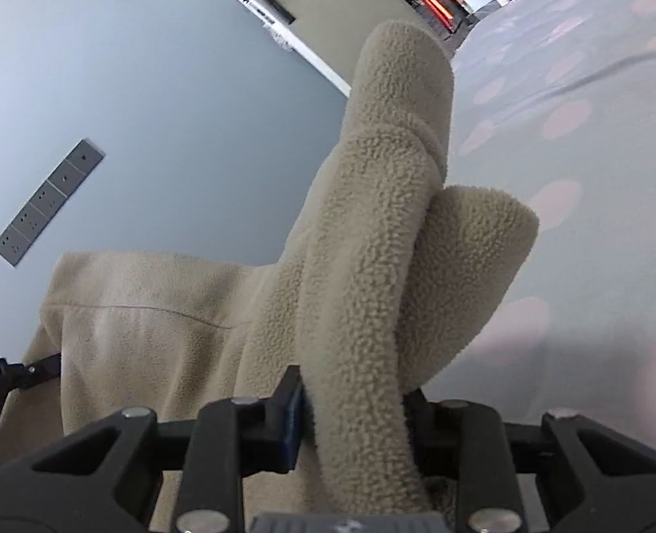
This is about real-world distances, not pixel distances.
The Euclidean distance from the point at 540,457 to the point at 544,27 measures 35.0 inches.
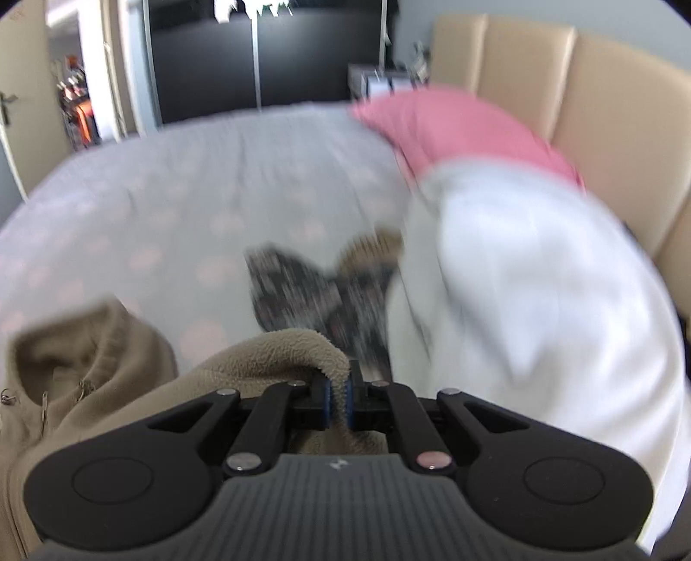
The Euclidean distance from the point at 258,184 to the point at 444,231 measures 25.0 inches.
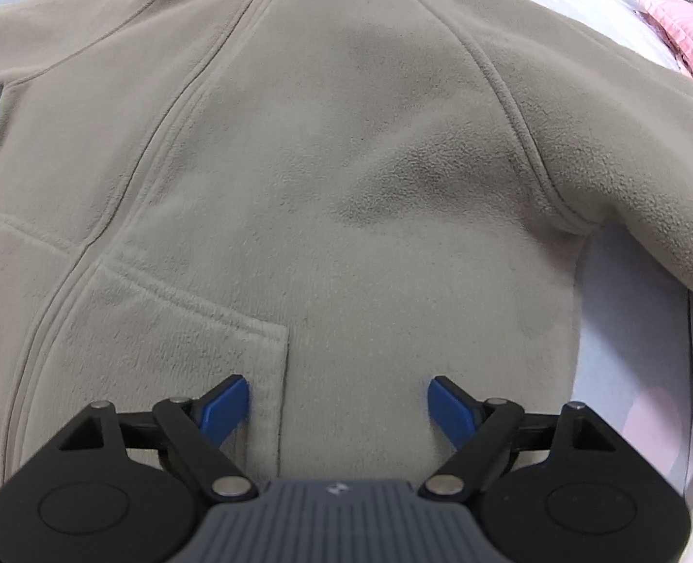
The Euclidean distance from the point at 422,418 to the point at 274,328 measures 2.9 inches.
